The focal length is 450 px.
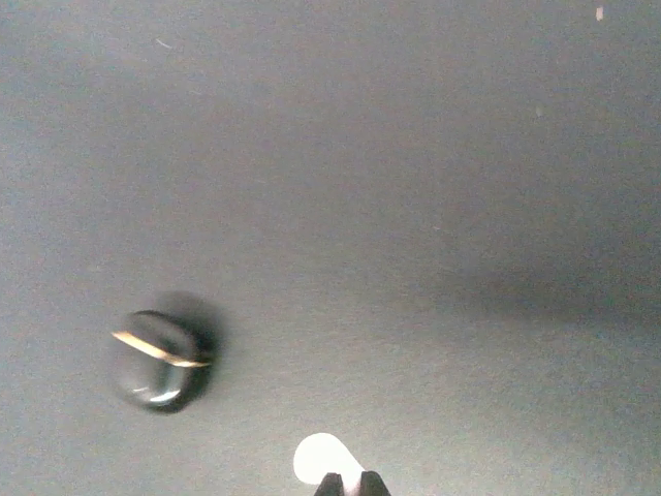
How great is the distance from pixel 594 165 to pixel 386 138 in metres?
0.088

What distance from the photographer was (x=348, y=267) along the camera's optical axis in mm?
204

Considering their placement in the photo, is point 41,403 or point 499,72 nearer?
point 499,72

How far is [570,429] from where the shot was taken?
0.156 meters

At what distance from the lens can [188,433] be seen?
0.725 feet

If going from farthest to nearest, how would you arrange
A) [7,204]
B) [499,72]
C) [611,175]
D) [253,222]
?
[7,204] > [253,222] > [499,72] > [611,175]

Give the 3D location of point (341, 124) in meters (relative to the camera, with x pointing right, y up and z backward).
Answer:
(0.005, 0.061, -0.221)

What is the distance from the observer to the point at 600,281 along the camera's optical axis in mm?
161

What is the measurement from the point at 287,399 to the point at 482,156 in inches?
5.41

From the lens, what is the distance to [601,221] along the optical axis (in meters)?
0.165

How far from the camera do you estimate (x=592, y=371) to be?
157mm

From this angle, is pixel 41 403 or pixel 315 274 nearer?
pixel 315 274

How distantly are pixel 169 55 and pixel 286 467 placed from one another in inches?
9.77

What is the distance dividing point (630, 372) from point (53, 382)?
295 millimetres

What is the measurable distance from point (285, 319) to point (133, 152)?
5.98 inches

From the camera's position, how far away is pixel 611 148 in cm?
16.9

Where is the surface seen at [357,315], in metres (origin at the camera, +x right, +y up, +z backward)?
(0.012, -0.030, -0.197)

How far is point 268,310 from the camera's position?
0.216 m

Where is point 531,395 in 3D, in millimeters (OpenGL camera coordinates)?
(75, -55, -163)

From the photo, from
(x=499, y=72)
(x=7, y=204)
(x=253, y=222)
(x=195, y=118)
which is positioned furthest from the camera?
(x=7, y=204)

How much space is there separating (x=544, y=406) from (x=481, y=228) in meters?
0.071

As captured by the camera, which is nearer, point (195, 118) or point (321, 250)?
point (321, 250)

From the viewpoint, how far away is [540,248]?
0.565ft
